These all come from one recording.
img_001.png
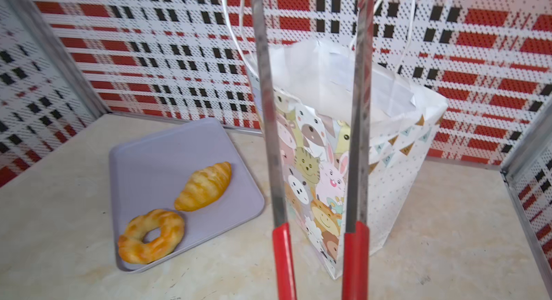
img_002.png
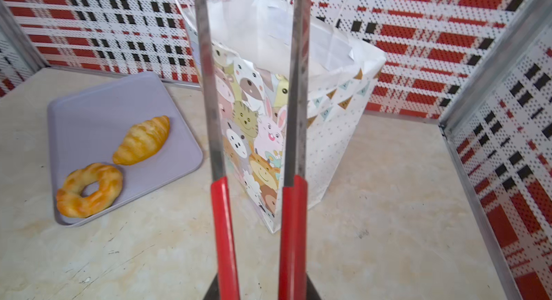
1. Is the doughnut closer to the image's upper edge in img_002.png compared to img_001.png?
Yes.
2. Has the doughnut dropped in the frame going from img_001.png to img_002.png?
No.
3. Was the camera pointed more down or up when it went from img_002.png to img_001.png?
Up.
